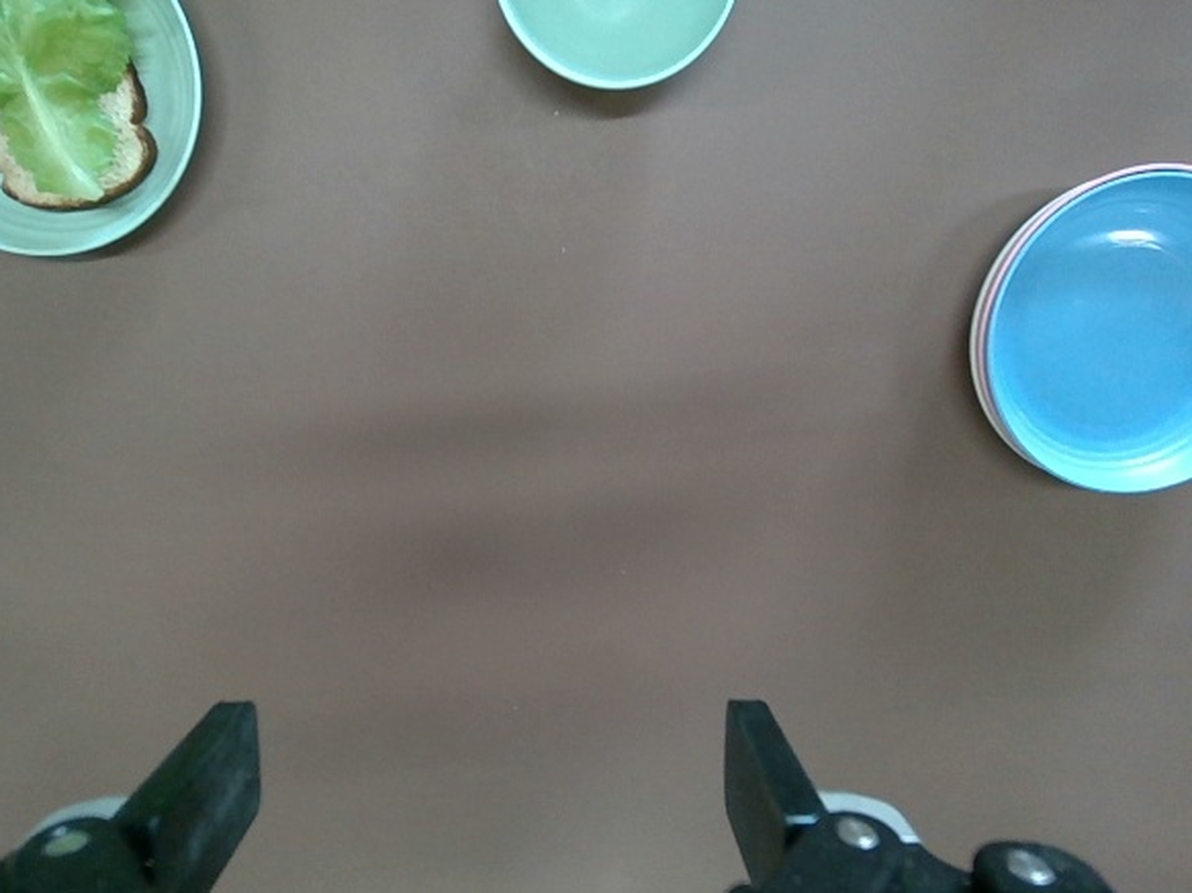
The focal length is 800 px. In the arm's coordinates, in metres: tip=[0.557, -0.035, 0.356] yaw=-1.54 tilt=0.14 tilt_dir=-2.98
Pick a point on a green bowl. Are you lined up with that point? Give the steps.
Green bowl: pixel (616, 3)
Spot straight below the gripper: (517, 390)
Offset right in the picture ≈ 0.063 m
Offset up in the picture ≈ 0.230 m
Picture right, in the arm's axes = (cos(yaw), sin(yaw)) = (cos(-1.54), sin(-1.54)) = (0.031, -1.000)
Picture up, in the arm's axes = (-sin(yaw), cos(yaw)) = (1.000, 0.031)
Move = offset right × picture right + offset up × picture up = 0.063 × (0.031, -1.000) + 0.230 × (1.000, 0.031) = (0.232, -0.056) m
Target = tip + move = (0.557, -0.035) + (0.232, -0.056) = (0.789, -0.091) m
Length of the move = √(0.232² + (-0.056)²) = 0.239 m
Lined up (within 0.02 m)? 0.239 ≥ 0.02, so no
